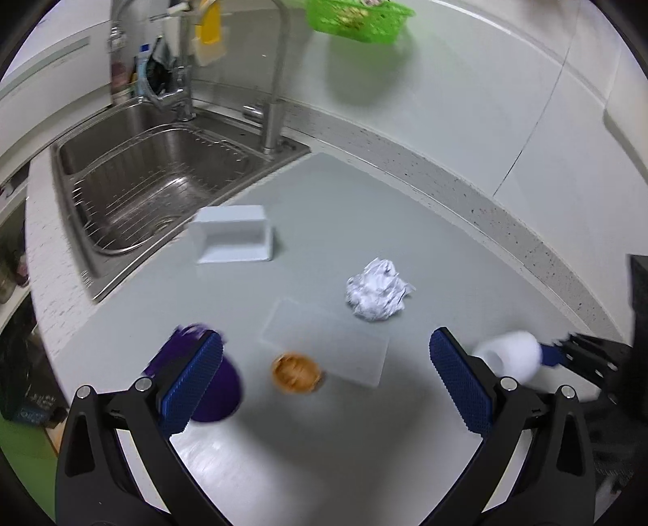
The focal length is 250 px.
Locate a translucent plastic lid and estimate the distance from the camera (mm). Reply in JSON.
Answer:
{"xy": [324, 344], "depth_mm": 207}

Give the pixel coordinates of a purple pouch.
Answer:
(214, 388)

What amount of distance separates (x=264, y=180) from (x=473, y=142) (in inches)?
12.58

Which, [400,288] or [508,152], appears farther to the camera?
[508,152]

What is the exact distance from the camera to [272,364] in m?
0.189

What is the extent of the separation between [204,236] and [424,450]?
0.938 ft

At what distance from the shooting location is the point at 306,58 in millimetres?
341

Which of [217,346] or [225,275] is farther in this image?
[225,275]

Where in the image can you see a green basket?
(356, 18)

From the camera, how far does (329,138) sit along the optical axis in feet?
1.388

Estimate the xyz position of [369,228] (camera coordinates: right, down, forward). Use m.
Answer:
(0.058, -0.043, 0.310)

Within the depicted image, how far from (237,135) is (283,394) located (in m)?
0.441

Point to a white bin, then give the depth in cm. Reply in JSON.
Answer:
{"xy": [235, 234], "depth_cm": 23.0}

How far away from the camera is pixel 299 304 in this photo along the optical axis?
8.93 inches

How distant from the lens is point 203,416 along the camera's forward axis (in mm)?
147

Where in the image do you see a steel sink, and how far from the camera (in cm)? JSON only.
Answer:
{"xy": [142, 186], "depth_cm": 43.8}

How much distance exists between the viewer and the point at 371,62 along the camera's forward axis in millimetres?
296

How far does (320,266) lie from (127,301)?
0.205 meters

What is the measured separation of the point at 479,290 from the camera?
11.19 inches

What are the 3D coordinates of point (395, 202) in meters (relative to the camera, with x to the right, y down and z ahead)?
(0.107, -0.090, 0.357)

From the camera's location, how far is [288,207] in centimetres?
30.5

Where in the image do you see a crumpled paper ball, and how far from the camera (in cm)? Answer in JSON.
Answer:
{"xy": [379, 295], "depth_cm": 20.0}

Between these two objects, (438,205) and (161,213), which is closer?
(438,205)
